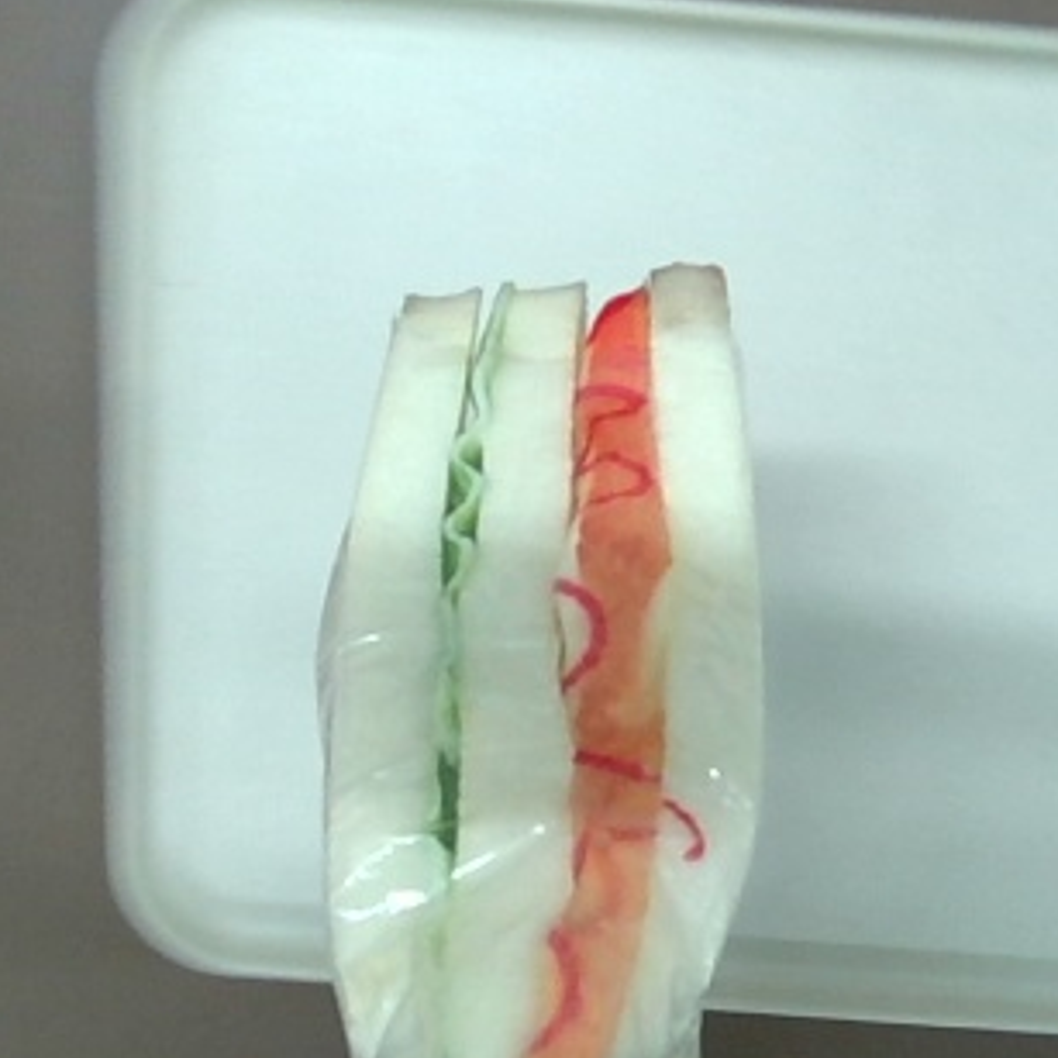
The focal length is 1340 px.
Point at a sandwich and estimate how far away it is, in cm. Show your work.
Location: (542, 735)
Edge pixels: (324, 870), (748, 854)
Size in the image = sqrt((748 - 324)^2 + (870 - 854)^2) = 424 px
True size: about 4.3 cm
Distance = focal length * true size / size in the image = 1340 * 4.3 / 424 = 13.6 cm
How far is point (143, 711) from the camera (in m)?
0.372
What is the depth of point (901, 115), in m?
0.335
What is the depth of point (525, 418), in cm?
16.5
